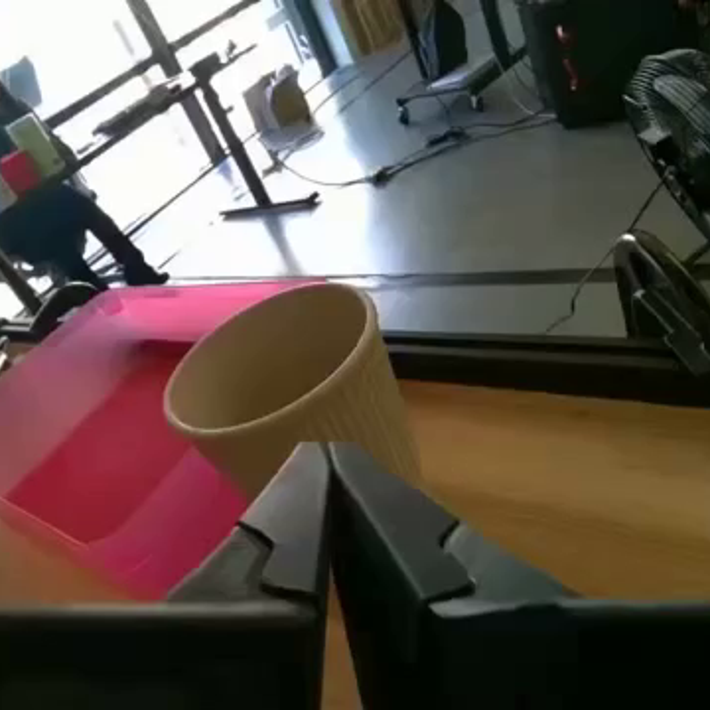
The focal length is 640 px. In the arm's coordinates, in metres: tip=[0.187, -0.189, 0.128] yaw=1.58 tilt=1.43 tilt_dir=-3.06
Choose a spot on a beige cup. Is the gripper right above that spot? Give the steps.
Beige cup: pixel (283, 383)
Where the gripper would land: below the image
Offset right in the image ≈ -0.040 m
Offset up in the image ≈ 0.141 m
Image right, in the arm's axes = (cos(yaw), sin(yaw)) = (cos(1.58), sin(1.58)) = (-0.009, 1.000)
Image up, in the arm's axes = (-sin(yaw), cos(yaw)) = (-1.000, -0.009)
Move = offset right × image right + offset up × image up = -0.040 × (-0.009, 1.000) + 0.141 × (-1.000, -0.009) = (-0.141, -0.041) m
New position = tip + move = (0.187, -0.189) + (-0.141, -0.041) = (0.046, -0.230) m
Length of the move = √((-0.141)² + (-0.041)²) = 0.147 m
Lined up (within 0.02 m)? 0.147 ≥ 0.02, so no
